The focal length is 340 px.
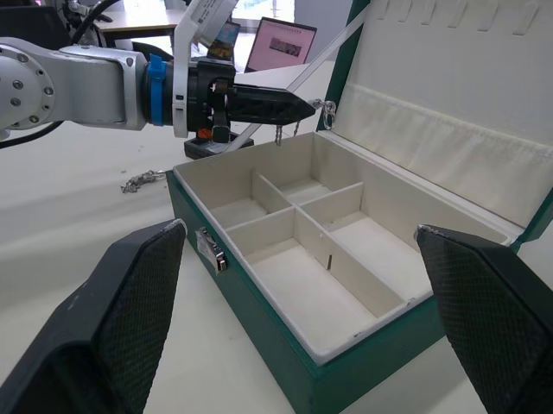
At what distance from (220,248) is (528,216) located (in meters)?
0.212

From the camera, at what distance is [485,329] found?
7.2cm

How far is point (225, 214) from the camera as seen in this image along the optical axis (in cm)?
33.4

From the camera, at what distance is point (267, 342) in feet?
0.642

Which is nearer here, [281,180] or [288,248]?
[288,248]

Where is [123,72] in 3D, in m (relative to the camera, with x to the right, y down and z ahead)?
(-0.112, -0.099, 0.249)

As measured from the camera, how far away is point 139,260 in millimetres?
69

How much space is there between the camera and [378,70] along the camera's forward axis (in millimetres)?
325

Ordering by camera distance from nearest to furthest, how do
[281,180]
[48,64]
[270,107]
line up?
[48,64], [270,107], [281,180]

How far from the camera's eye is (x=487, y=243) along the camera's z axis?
79 mm

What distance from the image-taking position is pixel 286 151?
359 millimetres

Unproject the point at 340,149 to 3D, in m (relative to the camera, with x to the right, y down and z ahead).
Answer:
(0.066, -0.057, 0.342)

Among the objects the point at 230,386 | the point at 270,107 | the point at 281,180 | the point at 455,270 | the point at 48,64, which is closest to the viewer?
the point at 455,270

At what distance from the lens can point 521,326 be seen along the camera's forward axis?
0.062 metres

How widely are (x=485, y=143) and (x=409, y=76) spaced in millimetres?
91

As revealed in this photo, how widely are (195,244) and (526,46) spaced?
0.929 feet

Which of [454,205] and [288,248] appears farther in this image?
[288,248]

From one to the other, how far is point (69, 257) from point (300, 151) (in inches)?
9.51

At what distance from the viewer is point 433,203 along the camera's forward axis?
0.880 ft

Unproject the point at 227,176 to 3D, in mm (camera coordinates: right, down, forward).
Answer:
(-46, -29, 332)

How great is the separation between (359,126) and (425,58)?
0.088 meters

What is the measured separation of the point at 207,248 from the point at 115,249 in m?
0.154

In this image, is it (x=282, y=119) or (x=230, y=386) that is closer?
(x=230, y=386)
